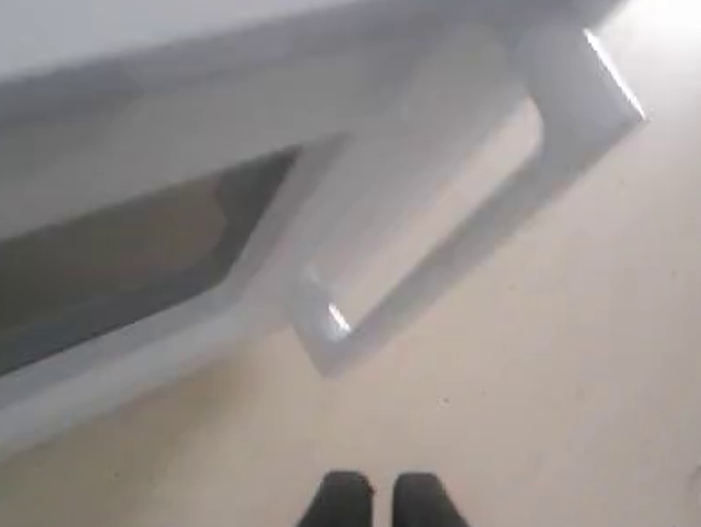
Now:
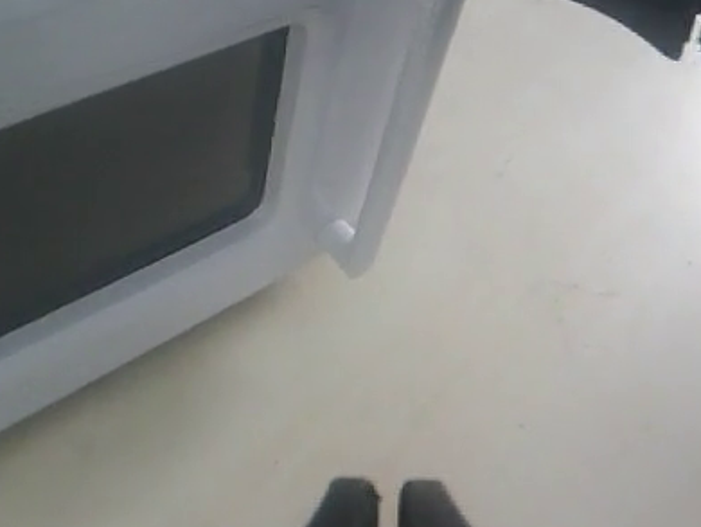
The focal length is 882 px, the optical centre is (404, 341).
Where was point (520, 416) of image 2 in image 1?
[442, 389]
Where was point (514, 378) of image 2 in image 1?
[435, 340]
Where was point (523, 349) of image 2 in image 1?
[444, 302]
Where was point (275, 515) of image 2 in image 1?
out of view
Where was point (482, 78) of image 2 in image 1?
out of view
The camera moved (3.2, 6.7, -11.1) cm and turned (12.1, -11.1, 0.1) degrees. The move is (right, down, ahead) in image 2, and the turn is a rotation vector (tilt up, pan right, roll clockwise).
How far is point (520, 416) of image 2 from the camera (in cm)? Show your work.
Same point in image 1: (442, 389)
Lens distortion: small
Without the rotation = (442, 389) rotated by (-12.1, 11.1, -0.1) degrees = (622, 585)
Disparity in y = 585 - 416 = 169 px
Pixels from centre = 585 - 341 = 244 px
Depth = (focal length * move down - pixels from centre * move ahead) / disparity = (882 * 6.7 - 244 * (-11.1)) / 169 = (5909.4 - (-2708.4)) / 169 = 8617.8 / 169 = 51.0 cm
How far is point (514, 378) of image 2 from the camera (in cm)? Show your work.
Same point in image 1: (435, 340)
Lens distortion: small
Without the rotation = (435, 340) rotated by (-12.1, 11.1, -0.1) degrees = (613, 532)
Disparity in y = 532 - 378 = 154 px
Pixels from centre = 532 - 341 = 191 px
Depth = (focal length * move down - pixels from centre * move ahead) / disparity = (882 * 6.7 - 191 * (-11.1)) / 154 = (5909.4 - (-2120.1)) / 154 = 8029.5 / 154 = 52.1 cm
